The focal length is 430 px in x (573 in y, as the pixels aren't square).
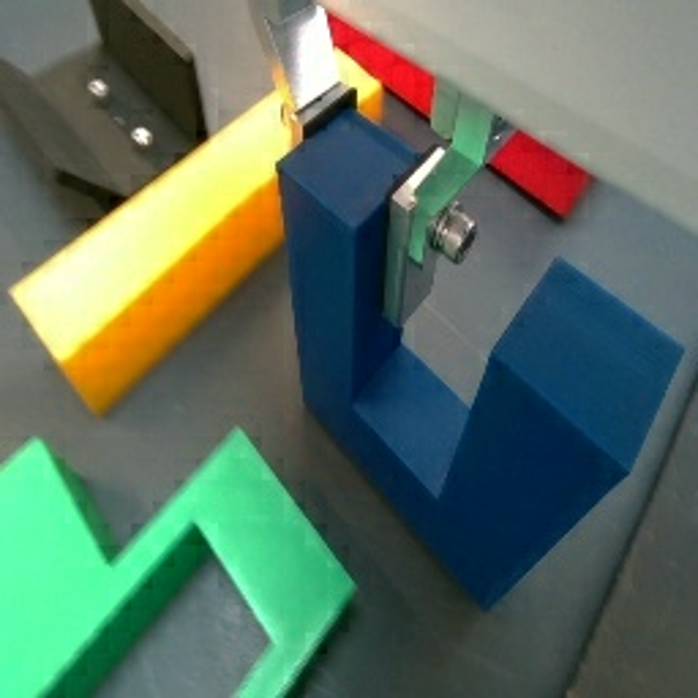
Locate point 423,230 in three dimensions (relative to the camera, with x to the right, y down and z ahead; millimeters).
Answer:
(23, -25, 119)

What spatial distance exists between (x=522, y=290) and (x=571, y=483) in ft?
0.49

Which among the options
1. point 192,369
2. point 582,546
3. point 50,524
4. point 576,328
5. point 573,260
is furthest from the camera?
point 573,260

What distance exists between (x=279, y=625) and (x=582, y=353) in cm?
10.7

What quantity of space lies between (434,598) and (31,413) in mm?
187

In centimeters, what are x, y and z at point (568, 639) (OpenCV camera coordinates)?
(8.9, 8.5, 16.5)

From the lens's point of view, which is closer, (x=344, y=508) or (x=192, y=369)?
(x=344, y=508)

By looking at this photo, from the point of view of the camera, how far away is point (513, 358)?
0.10 m

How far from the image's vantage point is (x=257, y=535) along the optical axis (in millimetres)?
146

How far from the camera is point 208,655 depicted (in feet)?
0.51

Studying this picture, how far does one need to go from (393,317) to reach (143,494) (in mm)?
120

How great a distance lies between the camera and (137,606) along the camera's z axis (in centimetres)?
14.5

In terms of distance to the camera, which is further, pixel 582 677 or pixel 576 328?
pixel 582 677

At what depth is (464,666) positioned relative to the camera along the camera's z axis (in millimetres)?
159

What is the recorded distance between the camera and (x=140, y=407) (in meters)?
0.20

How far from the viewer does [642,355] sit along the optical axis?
9.8cm

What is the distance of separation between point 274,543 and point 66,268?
0.12 meters

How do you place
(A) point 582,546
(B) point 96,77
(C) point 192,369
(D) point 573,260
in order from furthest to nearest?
(B) point 96,77 > (D) point 573,260 > (C) point 192,369 > (A) point 582,546

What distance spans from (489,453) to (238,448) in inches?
3.51

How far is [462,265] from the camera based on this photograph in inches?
9.46

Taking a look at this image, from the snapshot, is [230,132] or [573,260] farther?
[573,260]

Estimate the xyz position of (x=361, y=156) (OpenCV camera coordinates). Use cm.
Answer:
(0.6, -4.5, 13.3)

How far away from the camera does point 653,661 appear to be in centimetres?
14.9
